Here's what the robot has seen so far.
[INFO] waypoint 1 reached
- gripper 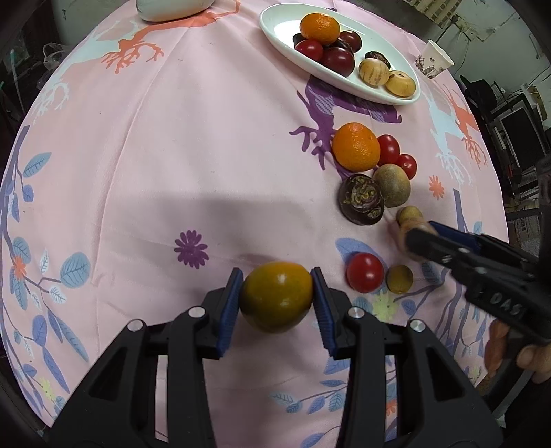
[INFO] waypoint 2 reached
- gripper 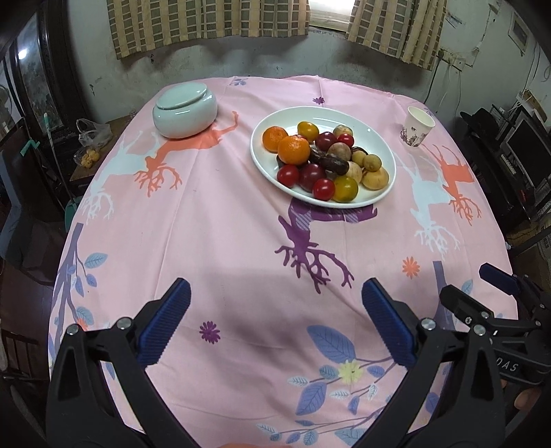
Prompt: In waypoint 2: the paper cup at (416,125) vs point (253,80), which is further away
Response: Point (253,80)

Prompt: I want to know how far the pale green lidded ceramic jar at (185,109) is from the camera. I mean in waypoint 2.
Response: 0.328 m

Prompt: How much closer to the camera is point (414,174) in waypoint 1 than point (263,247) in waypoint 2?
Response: 0.087 m

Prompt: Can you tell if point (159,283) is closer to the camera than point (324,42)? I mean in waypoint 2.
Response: Yep

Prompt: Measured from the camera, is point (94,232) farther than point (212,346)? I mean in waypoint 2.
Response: Yep

